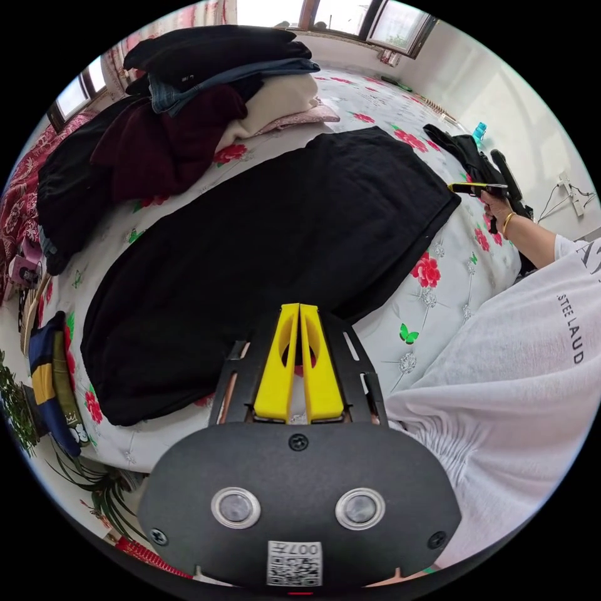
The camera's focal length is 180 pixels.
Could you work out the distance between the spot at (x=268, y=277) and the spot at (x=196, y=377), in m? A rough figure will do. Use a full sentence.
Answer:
The vector from the spot at (x=268, y=277) to the spot at (x=196, y=377) has a length of 0.25 m.
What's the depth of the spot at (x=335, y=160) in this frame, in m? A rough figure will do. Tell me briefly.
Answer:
The spot at (x=335, y=160) is at a depth of 0.39 m.
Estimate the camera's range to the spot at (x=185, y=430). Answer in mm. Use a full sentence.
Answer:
Relative to the camera, the spot at (x=185, y=430) sits at a depth of 275 mm.
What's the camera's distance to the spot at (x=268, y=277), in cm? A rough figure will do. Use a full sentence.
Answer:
Seen from the camera, the spot at (x=268, y=277) lies at a depth of 34 cm.
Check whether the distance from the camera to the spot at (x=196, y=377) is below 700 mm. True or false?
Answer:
True.
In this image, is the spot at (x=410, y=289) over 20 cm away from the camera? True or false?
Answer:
True.
